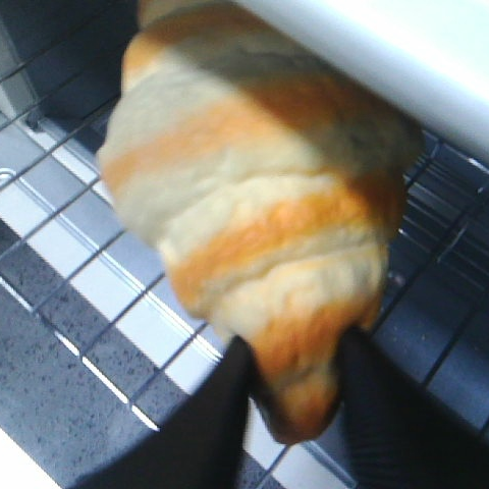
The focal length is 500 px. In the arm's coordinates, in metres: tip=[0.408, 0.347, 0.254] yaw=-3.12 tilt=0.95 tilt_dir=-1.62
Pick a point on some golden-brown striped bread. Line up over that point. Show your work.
Golden-brown striped bread: at (249, 160)
Where the gripper would land: (302, 369)
Offset right in the picture: about -0.014 m
Offset up in the picture: about 0.039 m
Picture right, in the arm's axes = (cos(yaw), sin(yaw)) = (cos(-3.12), sin(-3.12)) = (-1.000, -0.022)
Picture up, in the arm's axes = (-sin(yaw), cos(yaw)) = (0.022, -1.000)
Move = offset right * picture right + offset up * picture up = -0.014 * (-1.000, -0.022) + 0.039 * (0.022, -1.000) = (0.015, -0.039) m
New position = tip + move = (0.408, 0.347) + (0.015, -0.039) = (0.423, 0.308) m
Length of the move = sqrt(0.015^2 + (-0.039)^2) = 0.042 m
Already lined up (within 0.02 m)? 0.042 >= 0.02, so no
